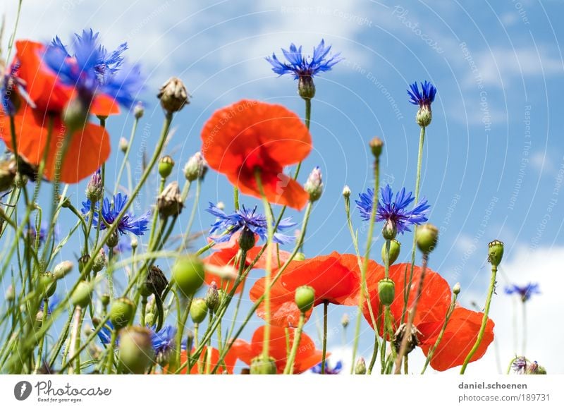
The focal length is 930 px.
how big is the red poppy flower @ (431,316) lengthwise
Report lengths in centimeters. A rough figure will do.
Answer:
8 centimeters
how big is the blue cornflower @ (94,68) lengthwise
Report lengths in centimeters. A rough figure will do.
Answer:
5 centimeters
